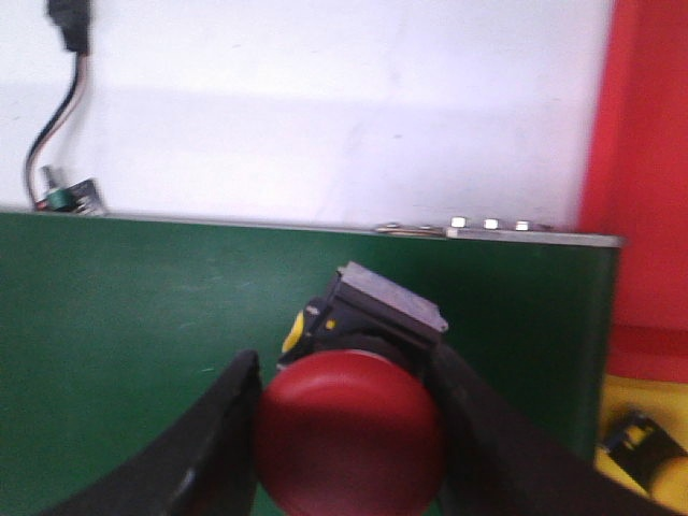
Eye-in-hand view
### In this picture, how far from the camera is point x=434, y=92?
12.0 inches

### what is distance of point x=47, y=371 to the camera
10.0 inches

### How far into the scene is point x=182, y=335, counting from the camera?
9.8 inches

### From where this photo was taken, how far away is point x=432, y=486?
3.6 inches

### camera to point x=428, y=461 distance pls
3.6 inches

